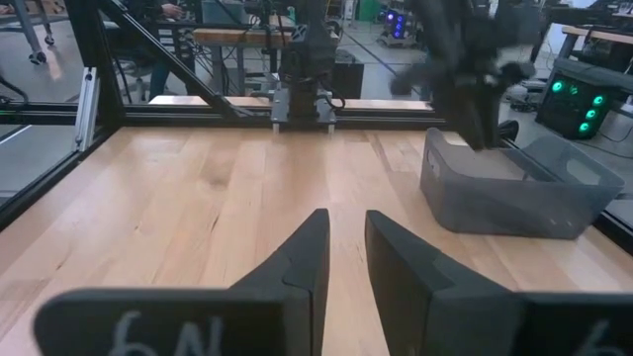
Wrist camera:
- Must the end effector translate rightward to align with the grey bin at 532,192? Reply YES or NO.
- YES
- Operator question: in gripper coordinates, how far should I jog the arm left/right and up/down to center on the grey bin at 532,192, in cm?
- The in-plane displacement from the gripper axis to the grey bin at 532,192 amounts to 22.9 cm right and 8.5 cm down.
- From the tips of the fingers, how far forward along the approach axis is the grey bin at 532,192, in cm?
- The grey bin at 532,192 lies ahead of the gripper tips, along the gripper axis, by 23.0 cm.
